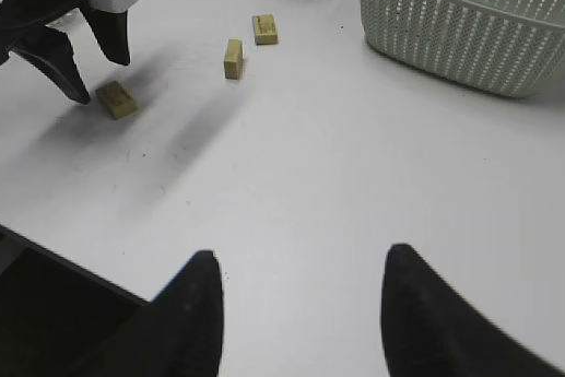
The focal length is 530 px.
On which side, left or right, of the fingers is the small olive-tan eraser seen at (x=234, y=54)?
left

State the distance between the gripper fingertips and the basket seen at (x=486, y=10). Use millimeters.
363 mm

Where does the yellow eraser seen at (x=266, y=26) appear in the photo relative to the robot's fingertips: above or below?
above

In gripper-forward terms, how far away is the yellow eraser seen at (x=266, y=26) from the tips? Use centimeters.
43.6 cm

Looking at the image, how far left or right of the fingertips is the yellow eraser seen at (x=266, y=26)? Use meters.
left 0.030 m

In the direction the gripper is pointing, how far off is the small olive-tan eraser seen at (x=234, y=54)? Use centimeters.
38.4 cm

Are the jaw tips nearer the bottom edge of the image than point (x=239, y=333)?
no

